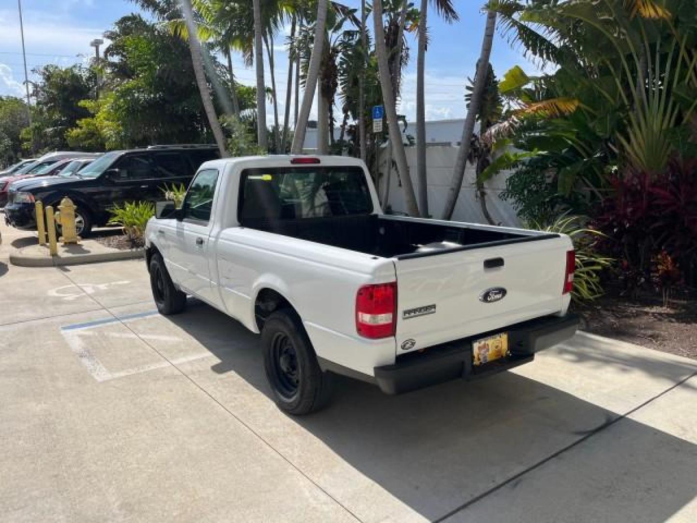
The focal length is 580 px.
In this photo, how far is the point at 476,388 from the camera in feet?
15.3

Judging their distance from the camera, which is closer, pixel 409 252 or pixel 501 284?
pixel 501 284

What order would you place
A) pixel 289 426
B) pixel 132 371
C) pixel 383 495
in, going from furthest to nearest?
pixel 132 371 > pixel 289 426 > pixel 383 495

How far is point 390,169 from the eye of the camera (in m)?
14.0

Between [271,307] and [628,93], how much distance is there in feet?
22.5

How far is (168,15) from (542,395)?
24025 millimetres

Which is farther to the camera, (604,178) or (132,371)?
(604,178)

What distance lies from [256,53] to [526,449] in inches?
470

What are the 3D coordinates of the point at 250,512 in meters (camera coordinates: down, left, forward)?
(1.34, 0.52, 3.09)

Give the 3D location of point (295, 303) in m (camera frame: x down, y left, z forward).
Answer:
(0.28, 0.35, 3.83)

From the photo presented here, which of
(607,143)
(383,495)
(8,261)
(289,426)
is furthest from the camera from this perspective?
(8,261)

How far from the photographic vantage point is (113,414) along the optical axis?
4266 mm

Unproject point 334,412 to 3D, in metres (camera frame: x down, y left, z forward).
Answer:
(1.11, 0.10, 4.26)

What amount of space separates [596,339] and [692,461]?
7.49 ft

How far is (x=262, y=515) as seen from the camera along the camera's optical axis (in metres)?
3.06

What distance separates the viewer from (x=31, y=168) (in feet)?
67.3

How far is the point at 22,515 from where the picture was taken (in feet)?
10.2

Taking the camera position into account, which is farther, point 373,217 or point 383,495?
point 373,217

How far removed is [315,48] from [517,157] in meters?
4.52

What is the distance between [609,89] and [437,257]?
620 cm

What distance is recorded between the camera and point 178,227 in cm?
573

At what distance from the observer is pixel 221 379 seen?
4887 mm

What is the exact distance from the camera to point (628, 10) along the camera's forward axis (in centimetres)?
721
